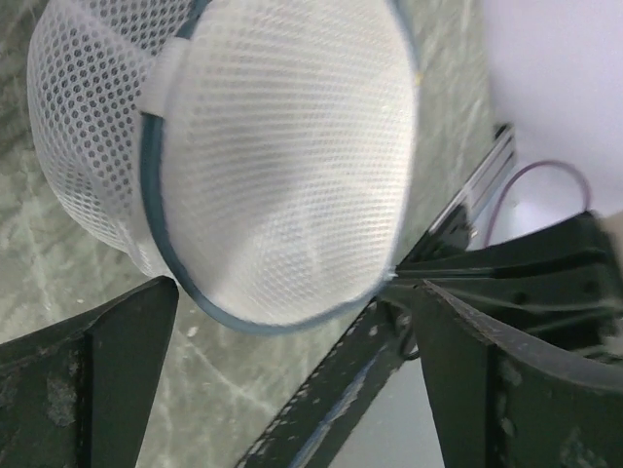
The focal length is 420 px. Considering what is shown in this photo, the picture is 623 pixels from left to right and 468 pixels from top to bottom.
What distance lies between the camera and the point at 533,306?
0.219 metres

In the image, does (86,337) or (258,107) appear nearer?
(86,337)

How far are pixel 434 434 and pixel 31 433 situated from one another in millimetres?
691

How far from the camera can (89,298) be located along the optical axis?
0.241 m

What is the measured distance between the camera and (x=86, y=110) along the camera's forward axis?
0.476ft

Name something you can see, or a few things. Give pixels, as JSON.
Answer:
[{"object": "mesh", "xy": [277, 166]}]

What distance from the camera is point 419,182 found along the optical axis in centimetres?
48.7

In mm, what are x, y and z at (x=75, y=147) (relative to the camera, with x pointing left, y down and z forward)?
(84, -31, 148)

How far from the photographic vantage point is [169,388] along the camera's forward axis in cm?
29.1

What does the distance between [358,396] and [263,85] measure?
39.7cm

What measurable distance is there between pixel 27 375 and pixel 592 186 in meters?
0.747

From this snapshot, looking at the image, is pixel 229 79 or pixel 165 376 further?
pixel 165 376

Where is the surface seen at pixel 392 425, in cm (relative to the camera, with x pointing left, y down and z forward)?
(-10.6, 24.9, 54.4)

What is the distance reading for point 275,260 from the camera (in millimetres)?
179

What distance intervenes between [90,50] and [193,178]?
6.1cm

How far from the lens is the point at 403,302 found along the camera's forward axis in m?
0.252

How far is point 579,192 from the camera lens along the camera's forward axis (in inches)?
25.95

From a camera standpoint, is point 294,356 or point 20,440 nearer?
point 20,440
